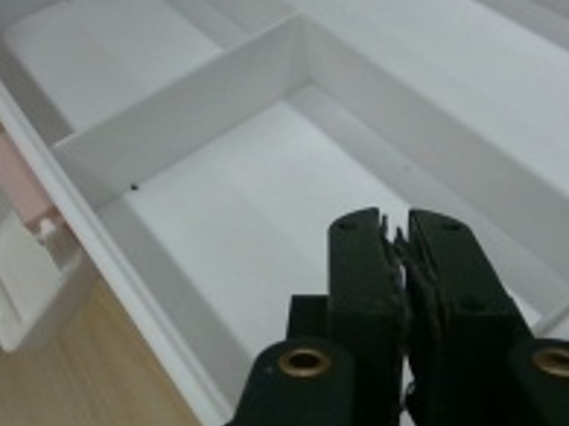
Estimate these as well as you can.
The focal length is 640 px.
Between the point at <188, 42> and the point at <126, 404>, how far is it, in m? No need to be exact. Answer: 0.14 m
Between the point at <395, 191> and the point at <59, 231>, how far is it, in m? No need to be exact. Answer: 0.08 m
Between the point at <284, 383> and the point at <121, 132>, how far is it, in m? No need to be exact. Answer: 0.11 m
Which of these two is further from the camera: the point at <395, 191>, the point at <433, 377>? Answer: The more distant is the point at <395, 191>.
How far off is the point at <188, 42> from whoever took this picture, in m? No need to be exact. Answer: 0.21 m from the camera.
